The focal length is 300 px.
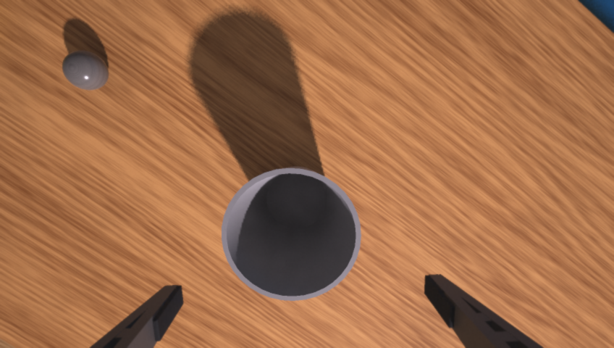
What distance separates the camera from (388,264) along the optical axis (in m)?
0.268

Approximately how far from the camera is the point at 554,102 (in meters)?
0.243

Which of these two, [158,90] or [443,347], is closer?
[158,90]

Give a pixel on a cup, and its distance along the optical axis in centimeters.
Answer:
(291, 234), 24.8 centimeters

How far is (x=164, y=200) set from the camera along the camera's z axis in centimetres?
25.8

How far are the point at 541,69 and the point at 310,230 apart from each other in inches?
8.87

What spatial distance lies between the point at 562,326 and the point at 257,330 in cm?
28.4

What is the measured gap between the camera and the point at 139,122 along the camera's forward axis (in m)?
0.246

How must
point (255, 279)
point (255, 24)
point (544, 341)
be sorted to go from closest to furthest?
1. point (255, 279)
2. point (255, 24)
3. point (544, 341)

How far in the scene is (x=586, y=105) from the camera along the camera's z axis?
0.243 meters

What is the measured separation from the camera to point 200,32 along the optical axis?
23.4 cm

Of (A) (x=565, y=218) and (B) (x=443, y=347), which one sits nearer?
(A) (x=565, y=218)

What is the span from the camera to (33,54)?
0.778 ft

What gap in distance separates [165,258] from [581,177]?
0.367 m

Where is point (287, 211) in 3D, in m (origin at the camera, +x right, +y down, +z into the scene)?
(-0.016, 0.032, 0.255)

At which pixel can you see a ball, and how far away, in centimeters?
[85,69], 21.4 centimeters

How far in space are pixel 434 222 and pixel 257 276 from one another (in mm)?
162

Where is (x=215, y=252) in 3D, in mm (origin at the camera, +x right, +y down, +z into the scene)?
(-82, 70, 266)

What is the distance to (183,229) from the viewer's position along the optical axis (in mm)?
262
